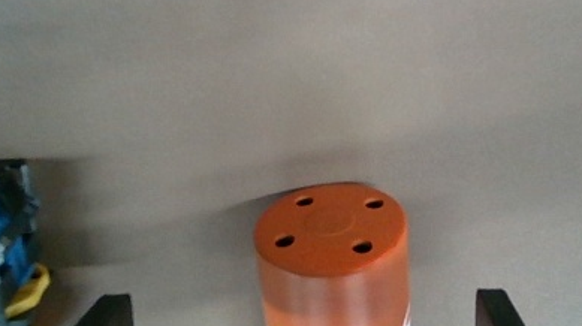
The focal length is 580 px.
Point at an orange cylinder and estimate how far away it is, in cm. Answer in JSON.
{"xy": [331, 243], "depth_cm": 16.3}
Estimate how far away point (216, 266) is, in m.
0.195
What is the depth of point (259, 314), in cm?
20.6
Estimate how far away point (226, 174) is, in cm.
18.3
